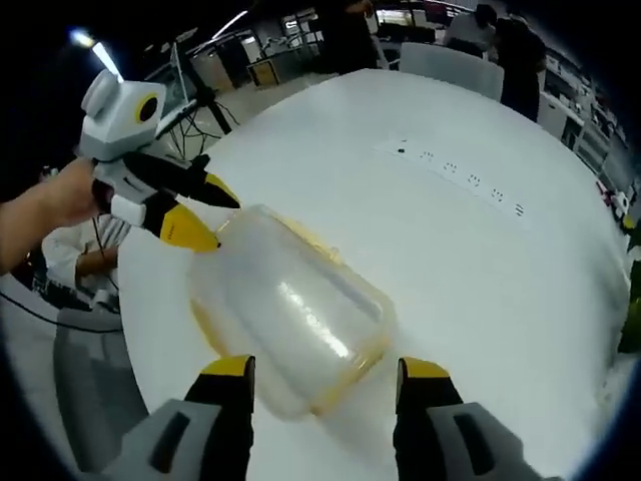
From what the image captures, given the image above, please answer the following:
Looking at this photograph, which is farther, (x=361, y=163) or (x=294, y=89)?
(x=294, y=89)

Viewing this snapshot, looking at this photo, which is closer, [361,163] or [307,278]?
[307,278]

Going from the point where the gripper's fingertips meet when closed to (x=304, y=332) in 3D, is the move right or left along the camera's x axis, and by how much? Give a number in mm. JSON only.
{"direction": "left", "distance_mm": 28}

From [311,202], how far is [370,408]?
0.825 ft

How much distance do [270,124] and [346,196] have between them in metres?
0.360

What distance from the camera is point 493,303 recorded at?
0.533ft

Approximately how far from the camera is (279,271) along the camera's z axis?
0.783 feet

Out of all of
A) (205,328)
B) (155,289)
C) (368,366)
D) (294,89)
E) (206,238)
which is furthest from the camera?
(294,89)

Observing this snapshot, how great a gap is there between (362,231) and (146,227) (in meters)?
0.216

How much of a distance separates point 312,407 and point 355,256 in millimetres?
162

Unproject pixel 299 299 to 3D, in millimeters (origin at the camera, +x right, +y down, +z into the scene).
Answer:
(-23, 45, 217)

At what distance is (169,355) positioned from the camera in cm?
21.4

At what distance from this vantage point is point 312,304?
0.693 ft

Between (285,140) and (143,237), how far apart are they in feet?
1.330

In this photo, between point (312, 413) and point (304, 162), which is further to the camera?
point (304, 162)

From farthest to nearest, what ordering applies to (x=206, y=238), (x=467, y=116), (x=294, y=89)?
(x=294, y=89) → (x=467, y=116) → (x=206, y=238)

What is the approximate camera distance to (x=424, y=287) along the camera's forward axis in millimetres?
192

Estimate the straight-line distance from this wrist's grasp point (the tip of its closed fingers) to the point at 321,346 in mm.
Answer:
69

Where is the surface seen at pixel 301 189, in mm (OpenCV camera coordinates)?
(-29, -96, 297)

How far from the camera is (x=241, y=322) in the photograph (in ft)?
0.716

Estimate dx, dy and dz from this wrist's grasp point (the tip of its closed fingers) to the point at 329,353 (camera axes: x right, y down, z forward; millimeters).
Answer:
(-5, 36, 56)

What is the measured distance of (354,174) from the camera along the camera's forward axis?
11.35 inches

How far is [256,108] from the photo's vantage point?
2480 millimetres

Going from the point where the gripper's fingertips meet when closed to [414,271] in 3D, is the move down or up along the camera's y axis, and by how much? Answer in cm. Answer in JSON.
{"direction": "up", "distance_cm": 4.0}

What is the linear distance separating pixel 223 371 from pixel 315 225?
0.202m

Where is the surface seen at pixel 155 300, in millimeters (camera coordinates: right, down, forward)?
(-279, 74, 268)

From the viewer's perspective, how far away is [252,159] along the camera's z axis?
381mm
